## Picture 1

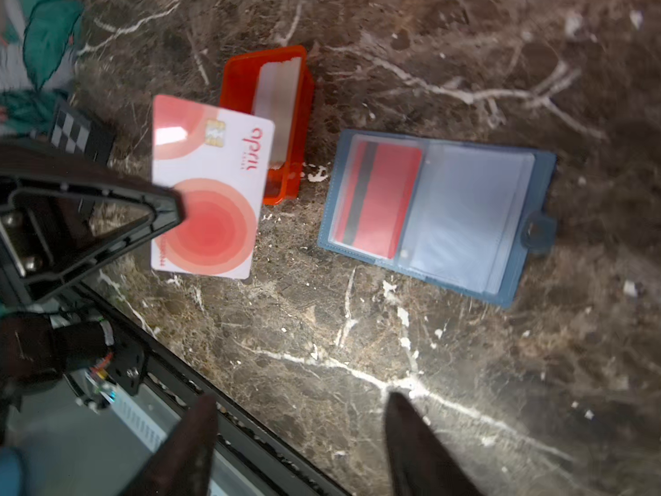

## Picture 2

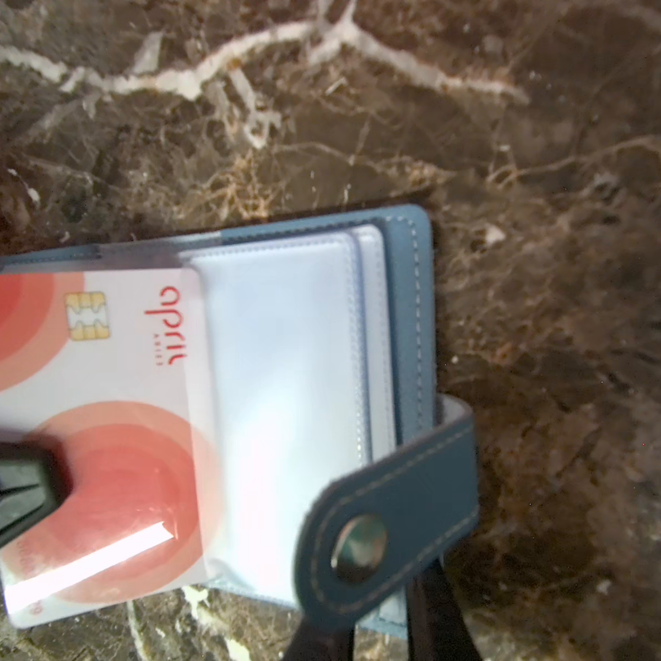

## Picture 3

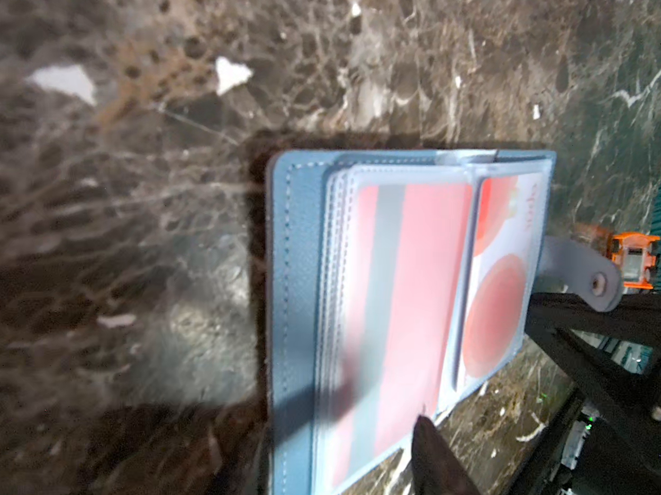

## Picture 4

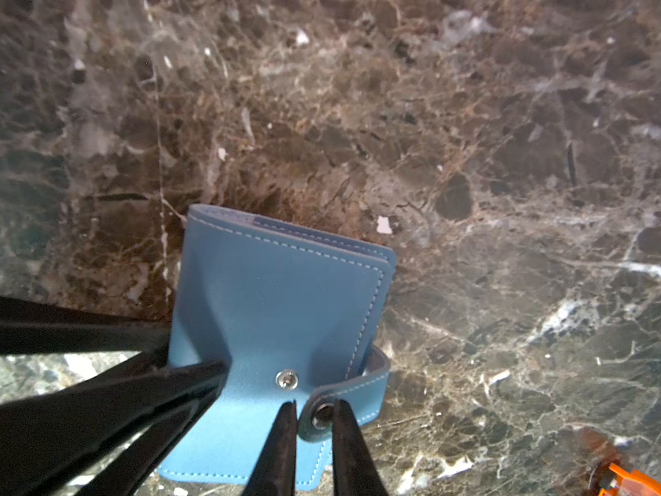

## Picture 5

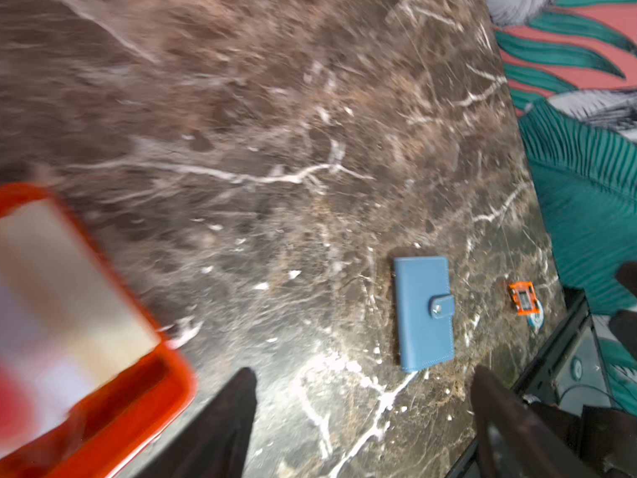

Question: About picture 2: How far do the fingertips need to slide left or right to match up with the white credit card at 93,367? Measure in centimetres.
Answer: 7.1 cm to the left

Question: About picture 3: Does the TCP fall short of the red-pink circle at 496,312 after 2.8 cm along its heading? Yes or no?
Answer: yes

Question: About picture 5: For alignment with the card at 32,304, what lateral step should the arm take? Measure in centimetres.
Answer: 14.8 cm to the left

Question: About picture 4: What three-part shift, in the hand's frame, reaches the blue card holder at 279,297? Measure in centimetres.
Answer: 1.0 cm to the left, 3.2 cm up and 2.0 cm forward

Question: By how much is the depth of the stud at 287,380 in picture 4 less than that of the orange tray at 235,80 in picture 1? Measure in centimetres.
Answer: 20.5 cm

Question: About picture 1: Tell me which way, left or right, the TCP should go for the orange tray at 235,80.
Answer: left

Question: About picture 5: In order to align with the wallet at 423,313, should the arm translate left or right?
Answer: right

